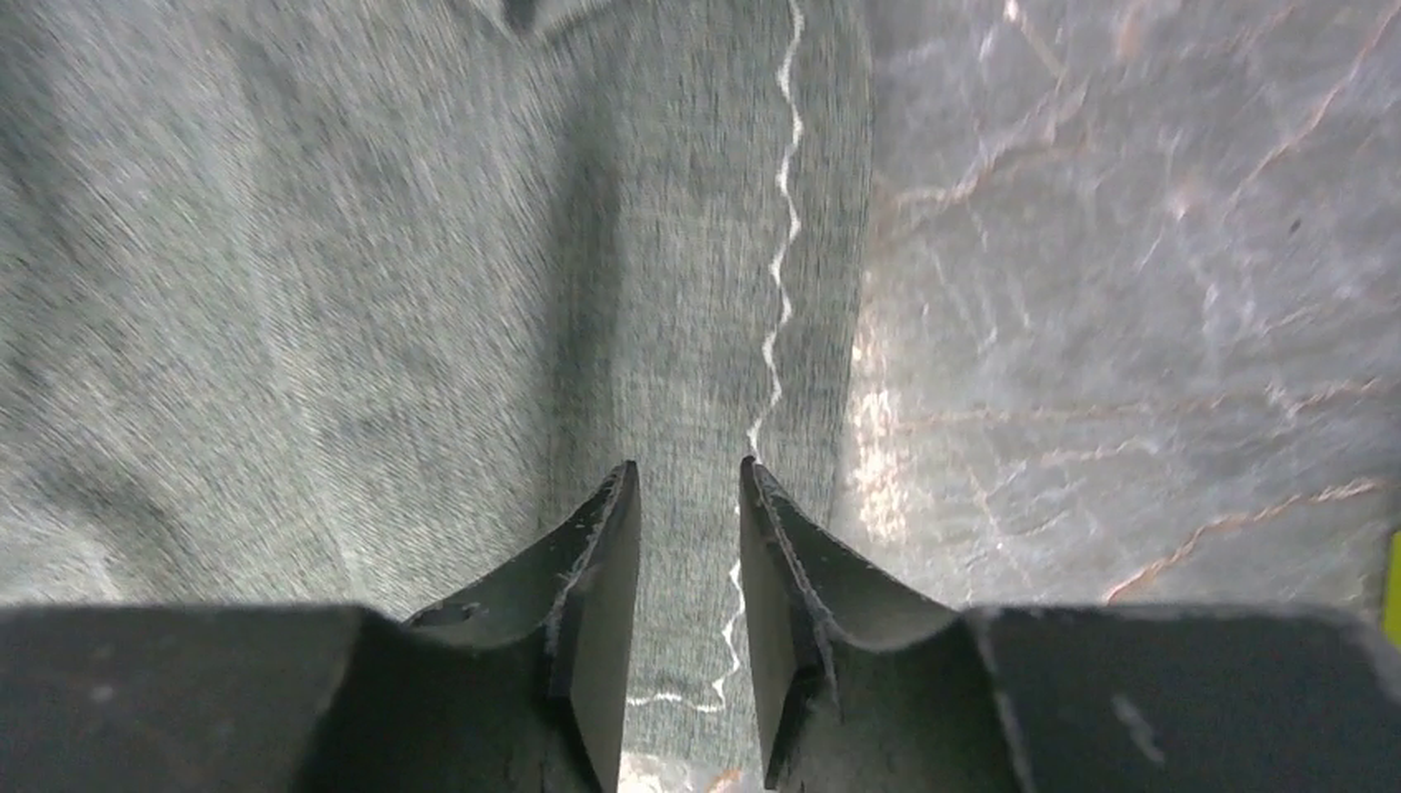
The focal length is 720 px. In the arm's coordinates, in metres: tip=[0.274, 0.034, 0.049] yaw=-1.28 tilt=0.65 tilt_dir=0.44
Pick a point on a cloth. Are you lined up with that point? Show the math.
Cloth: pixel (395, 223)
Spot straight below the gripper: (709, 422)
Error right in the picture ≈ -0.083 m
Error up in the picture ≈ 0.052 m
Picture right, in the arm's axes = (cos(yaw), sin(yaw)) = (cos(-1.28), sin(-1.28)) = (0.287, -0.958)
Picture up, in the arm's axes = (-sin(yaw), cos(yaw)) = (0.958, 0.287)
Move = error right · picture right + error up · picture up = -0.083 · (0.287, -0.958) + 0.052 · (0.958, 0.287) = (0.026, 0.094) m
New position = tip + move = (0.274, 0.034) + (0.026, 0.094) = (0.300, 0.128) m
Distance to move = √(0.026² + 0.094²) = 0.098 m
Lined up (within 0.02 m)? 0.098 ≥ 0.02, so no
